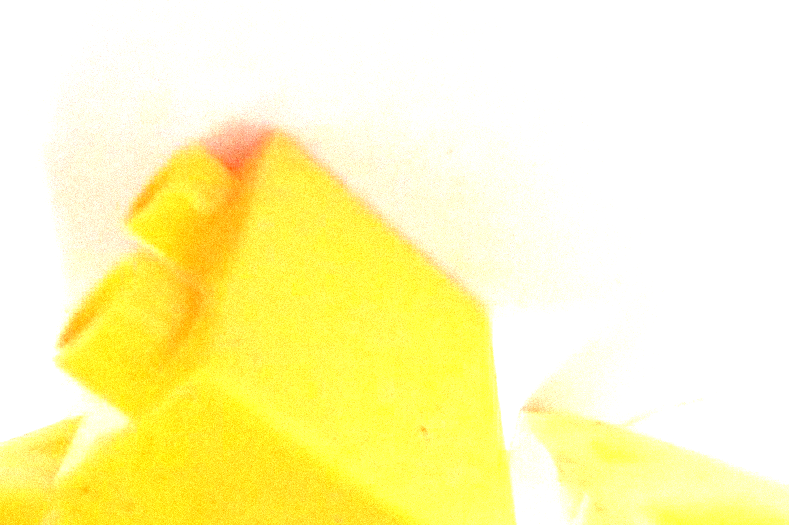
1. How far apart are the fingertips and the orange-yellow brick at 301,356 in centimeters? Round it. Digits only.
4
